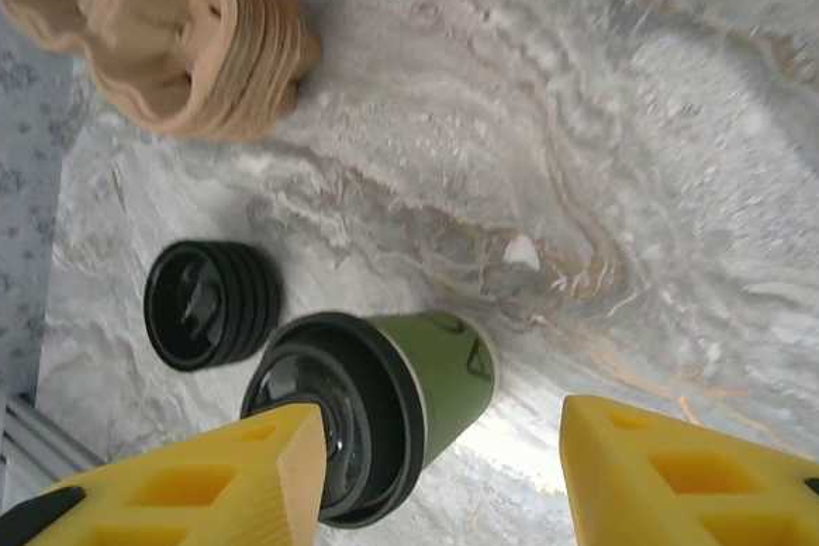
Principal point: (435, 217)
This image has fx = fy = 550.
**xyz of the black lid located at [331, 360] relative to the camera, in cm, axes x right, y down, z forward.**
[-4.1, 5.6, 21.4]

